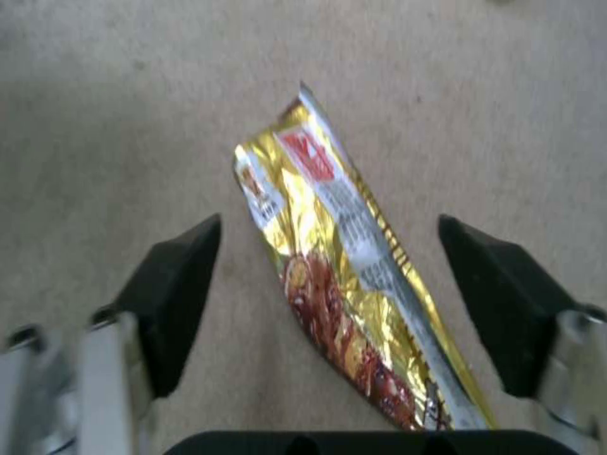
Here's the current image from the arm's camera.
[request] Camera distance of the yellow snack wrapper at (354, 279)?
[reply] about 15.4 centimeters
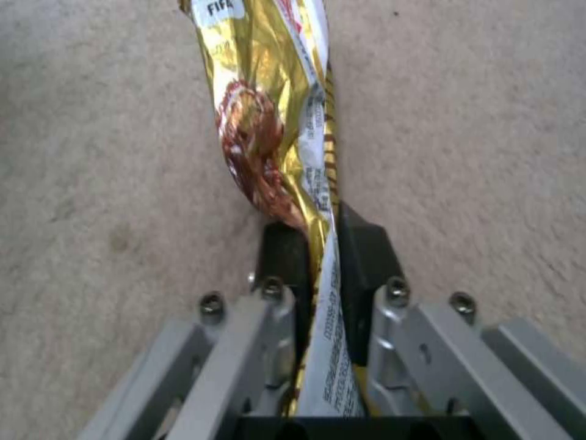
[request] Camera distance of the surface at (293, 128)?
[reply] about 11.4 centimeters
